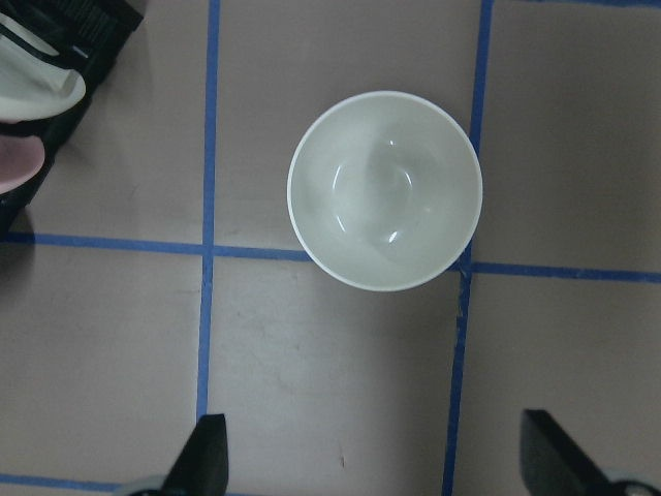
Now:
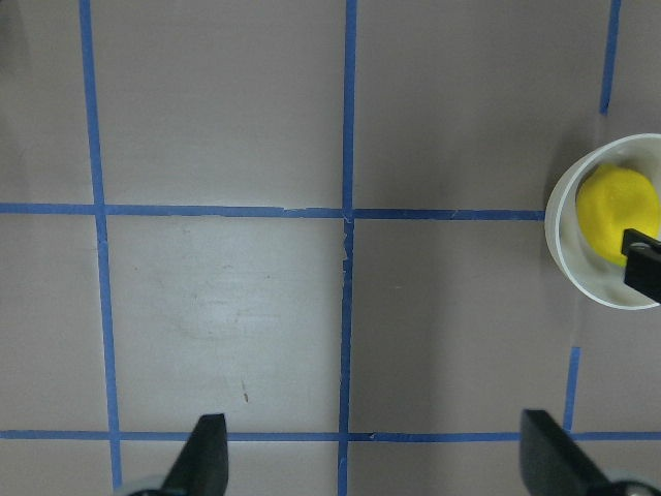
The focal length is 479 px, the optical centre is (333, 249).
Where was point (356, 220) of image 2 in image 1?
[474, 274]
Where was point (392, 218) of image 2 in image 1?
[514, 275]
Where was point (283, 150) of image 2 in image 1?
[403, 198]
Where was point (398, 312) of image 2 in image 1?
[514, 377]
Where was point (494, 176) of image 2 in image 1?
[625, 236]
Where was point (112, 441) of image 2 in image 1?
out of view
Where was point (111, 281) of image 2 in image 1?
[211, 326]
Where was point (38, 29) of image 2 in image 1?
[165, 67]
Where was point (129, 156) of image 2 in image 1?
[243, 197]
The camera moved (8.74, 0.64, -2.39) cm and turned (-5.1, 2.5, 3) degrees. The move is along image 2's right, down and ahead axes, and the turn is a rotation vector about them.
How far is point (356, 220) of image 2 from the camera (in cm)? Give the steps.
Same point in image 1: (474, 274)
Lens distortion: small
With the camera's turn undone = (474, 274) rotated by (5.1, -2.5, -3) degrees = (452, 225)
Disparity in x = 452 - 356 = 96 px
Pixels from centre = 452 - 333 = 119 px
Depth = (focal length · move right - pixels from centre · move ahead) / disparity = (479 · 8.74 - 119 · (-2.39)) / 96 = (4186.46 - (-284.41)) / 96 = 4470.87 / 96 = 46.6 cm
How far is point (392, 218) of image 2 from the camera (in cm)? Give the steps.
Same point in image 1: (514, 275)
Lens distortion: small
With the camera's turn undone = (514, 275) rotated by (5.1, -2.5, -3) degrees = (490, 223)
Disparity in x = 490 - 392 = 98 px
Pixels from centre = 490 - 333 = 157 px
Depth = (focal length · move right - pixels from centre · move ahead) / disparity = (479 · 8.74 - 157 · (-2.39)) / 98 = (4186.46 - (-375.23)) / 98 = 4561.69 / 98 = 46.5 cm
